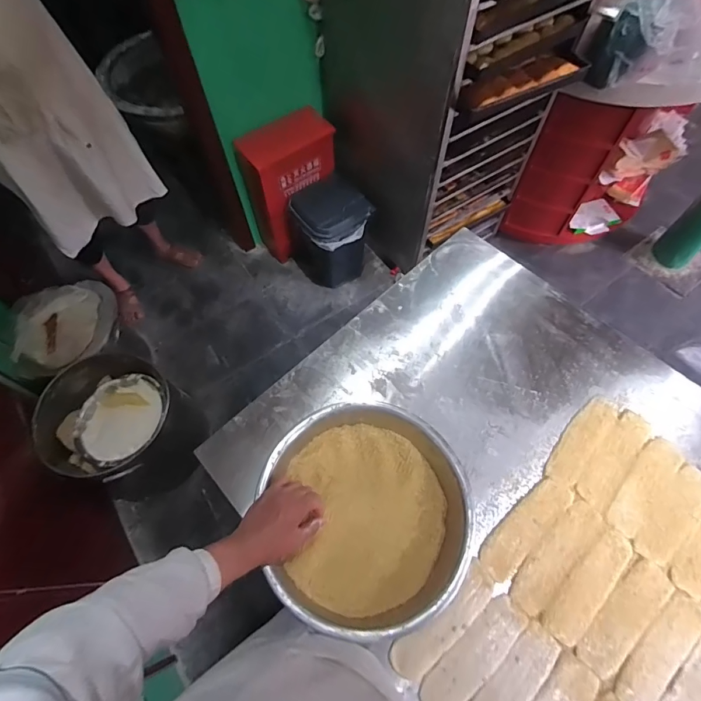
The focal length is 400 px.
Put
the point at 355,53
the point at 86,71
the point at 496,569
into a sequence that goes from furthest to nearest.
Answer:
the point at 355,53
the point at 86,71
the point at 496,569

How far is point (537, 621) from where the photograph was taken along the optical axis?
647mm

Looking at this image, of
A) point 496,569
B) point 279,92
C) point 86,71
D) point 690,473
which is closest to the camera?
point 496,569

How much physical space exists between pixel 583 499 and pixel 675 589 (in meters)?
0.169

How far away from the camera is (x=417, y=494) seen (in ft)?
2.310

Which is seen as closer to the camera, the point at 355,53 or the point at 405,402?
the point at 405,402

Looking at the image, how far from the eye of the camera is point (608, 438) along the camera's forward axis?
0.770 m

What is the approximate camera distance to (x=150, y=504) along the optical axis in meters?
1.495

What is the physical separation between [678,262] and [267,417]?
2174 mm

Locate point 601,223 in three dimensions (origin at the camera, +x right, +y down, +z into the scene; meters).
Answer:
(1.194, -0.610, 1.934)

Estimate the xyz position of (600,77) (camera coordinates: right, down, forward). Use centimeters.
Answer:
(77.9, -85.5, 125.2)

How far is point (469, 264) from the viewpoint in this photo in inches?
38.64

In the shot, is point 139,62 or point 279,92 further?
point 139,62

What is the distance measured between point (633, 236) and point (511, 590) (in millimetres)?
2125

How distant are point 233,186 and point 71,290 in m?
0.798

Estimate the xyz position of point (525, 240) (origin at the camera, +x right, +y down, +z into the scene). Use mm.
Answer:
(862, -549, 2000)

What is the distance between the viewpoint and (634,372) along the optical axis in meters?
0.851

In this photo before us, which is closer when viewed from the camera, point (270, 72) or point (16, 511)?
point (16, 511)

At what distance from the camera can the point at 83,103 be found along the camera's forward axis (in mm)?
1200

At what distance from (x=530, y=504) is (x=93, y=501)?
54.53 inches

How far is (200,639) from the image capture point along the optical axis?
128.7 centimetres

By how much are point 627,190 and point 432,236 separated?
3.949 ft

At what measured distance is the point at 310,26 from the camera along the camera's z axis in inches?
53.95
